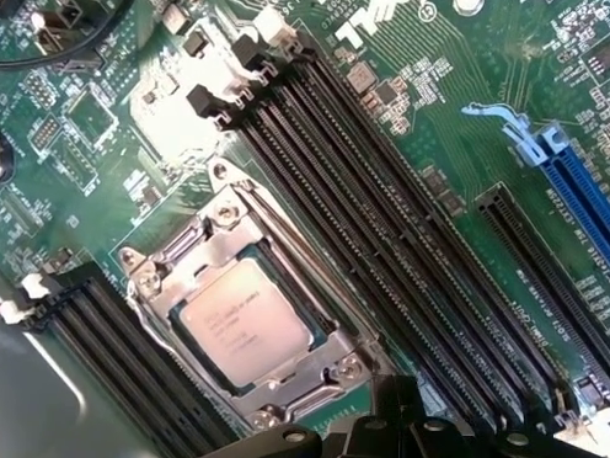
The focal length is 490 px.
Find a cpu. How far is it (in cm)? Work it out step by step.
Pixel: (242, 318)
Opposite edges: (212, 283), (276, 366)
Apparent size = √((276 − 212)² + (366 − 283)²) = 105 px
True size ≈ 3.8 cm
Depth = focal length × true size / apparent size = 490 × 3.8 / 105 = 17.7 cm
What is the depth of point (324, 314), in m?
0.169
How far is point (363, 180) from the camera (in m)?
0.150
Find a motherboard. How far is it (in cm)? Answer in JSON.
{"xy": [456, 144], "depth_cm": 14.5}
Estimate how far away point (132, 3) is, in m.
0.147
